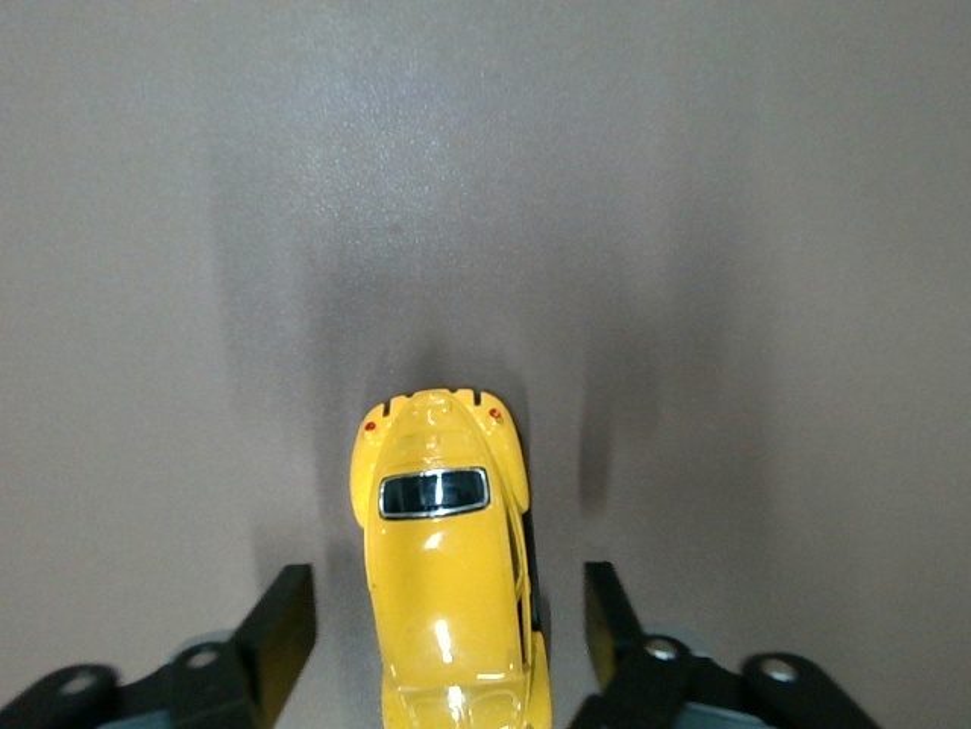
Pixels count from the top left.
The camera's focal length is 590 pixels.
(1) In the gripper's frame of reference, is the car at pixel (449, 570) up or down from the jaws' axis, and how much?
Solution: About 1.3 centimeters up.
